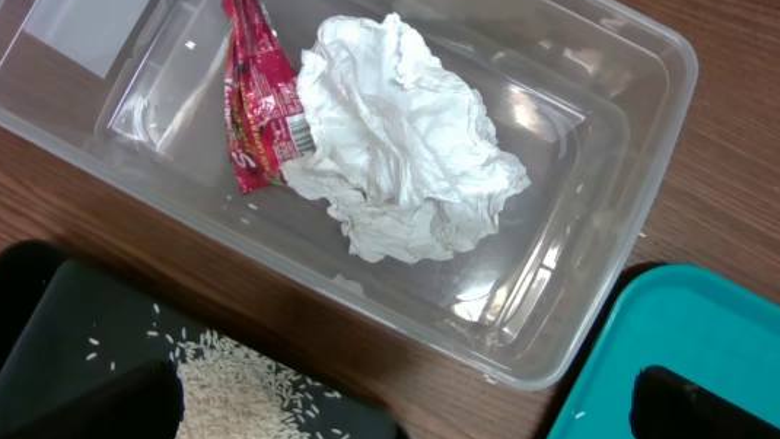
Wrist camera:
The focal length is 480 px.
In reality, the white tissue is 0.115 m wide.
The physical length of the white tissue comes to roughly 0.163 m.
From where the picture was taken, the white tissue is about 0.288 m away.
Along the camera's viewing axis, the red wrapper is 0.296 m out.
